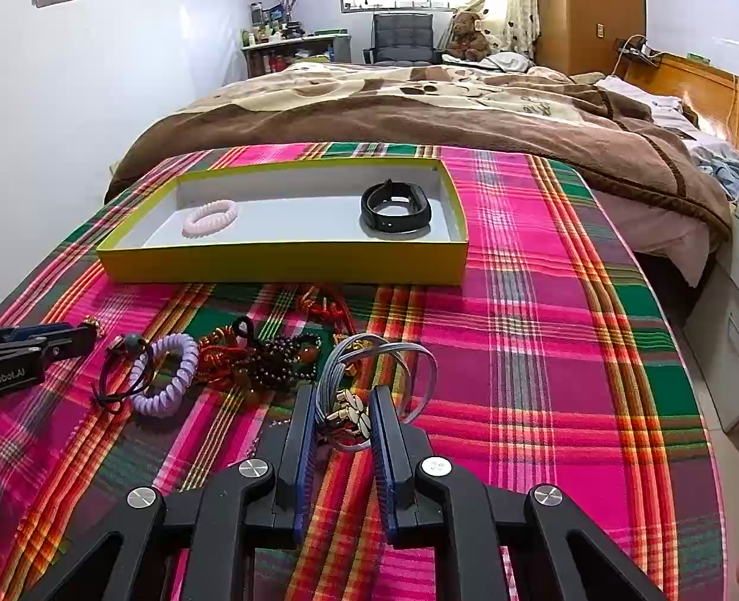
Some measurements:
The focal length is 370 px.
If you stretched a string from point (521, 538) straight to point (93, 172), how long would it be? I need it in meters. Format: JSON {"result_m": 1.839}
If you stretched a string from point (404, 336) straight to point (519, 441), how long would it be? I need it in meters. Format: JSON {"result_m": 0.085}
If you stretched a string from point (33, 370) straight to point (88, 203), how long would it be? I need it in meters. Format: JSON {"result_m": 1.635}
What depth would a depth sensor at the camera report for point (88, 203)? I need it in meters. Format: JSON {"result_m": 1.246}
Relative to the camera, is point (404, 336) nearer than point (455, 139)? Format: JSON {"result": true}
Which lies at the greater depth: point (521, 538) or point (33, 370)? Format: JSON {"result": "point (33, 370)"}
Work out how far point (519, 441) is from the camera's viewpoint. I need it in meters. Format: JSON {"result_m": 0.151}
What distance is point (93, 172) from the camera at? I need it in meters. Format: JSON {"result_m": 1.234}
